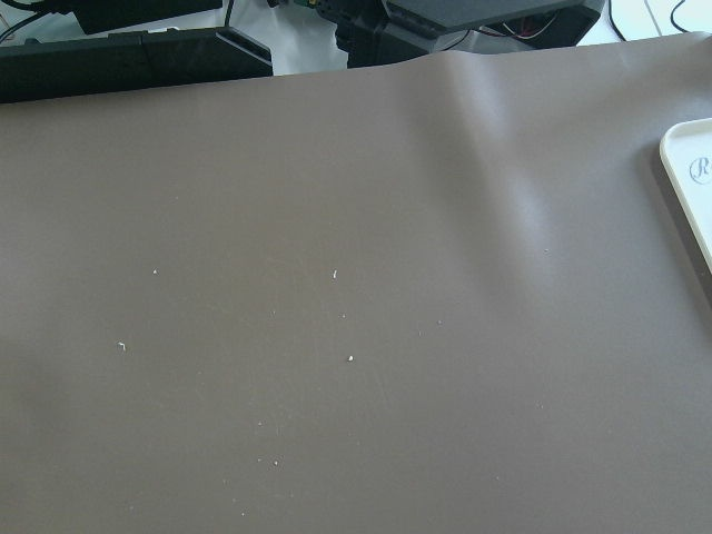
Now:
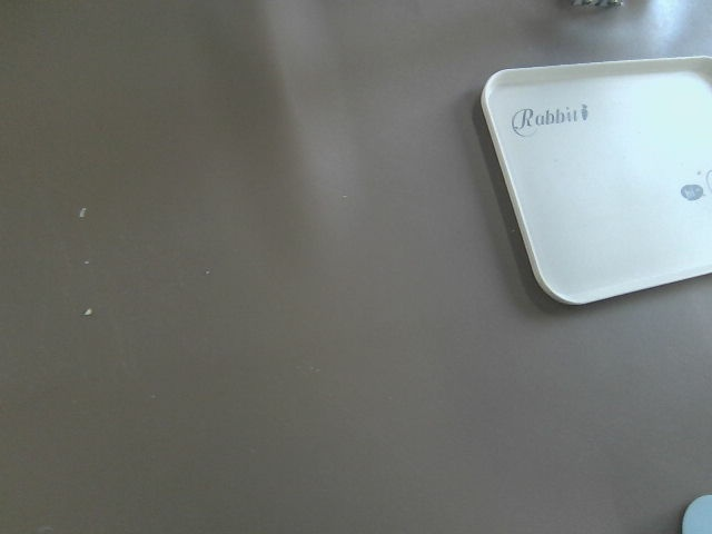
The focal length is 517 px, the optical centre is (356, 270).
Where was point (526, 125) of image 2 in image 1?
[703, 173]
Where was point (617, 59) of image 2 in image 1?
out of view
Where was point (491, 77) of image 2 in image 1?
[668, 130]
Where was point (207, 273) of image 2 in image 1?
[439, 322]
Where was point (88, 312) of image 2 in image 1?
[350, 358]
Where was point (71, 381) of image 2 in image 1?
[344, 417]
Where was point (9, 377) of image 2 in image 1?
[296, 414]
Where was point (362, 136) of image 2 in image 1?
[555, 193]
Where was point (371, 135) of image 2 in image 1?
[563, 192]
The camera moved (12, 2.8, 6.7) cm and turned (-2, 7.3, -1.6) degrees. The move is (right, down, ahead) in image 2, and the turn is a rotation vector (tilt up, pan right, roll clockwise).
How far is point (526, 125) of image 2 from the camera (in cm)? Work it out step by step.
In image 1: (703, 173)
Lens distortion: small
Without the rotation = (703, 173) rotated by (2, -7.3, 1.6) degrees = (619, 170)
Disparity in x = 619 - 526 = 93 px
Pixels from centre = 619 - 356 = 263 px
Depth = (focal length × move right - pixels from centre × move ahead) / disparity = (517 × 12 - 263 × 6.7) / 93 = (6204 - 1762.1) / 93 = 4441.9 / 93 = 47.8 cm
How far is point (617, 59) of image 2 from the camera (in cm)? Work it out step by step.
In image 1: out of view, so can't triangulate
Depth by eye ≈ 52.0 cm
